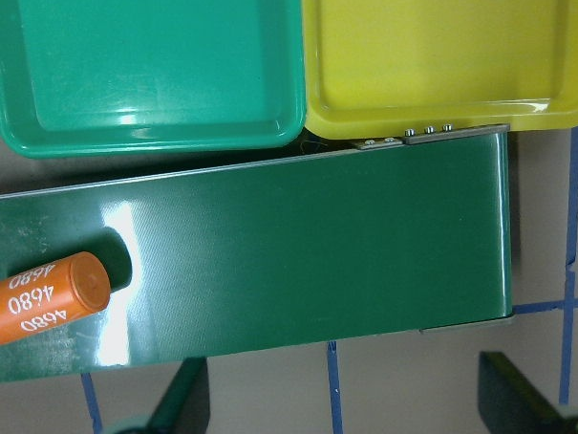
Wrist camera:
> Please say if the orange cylinder at <58, 292> is on the left or right of the tool. Tell me briefly.
Hmm, left.
> how far is the orange cylinder at <58, 292> in front of gripper along the direction its pointing
Use centimetres. Tell me briefly.
Still 15.4 cm.
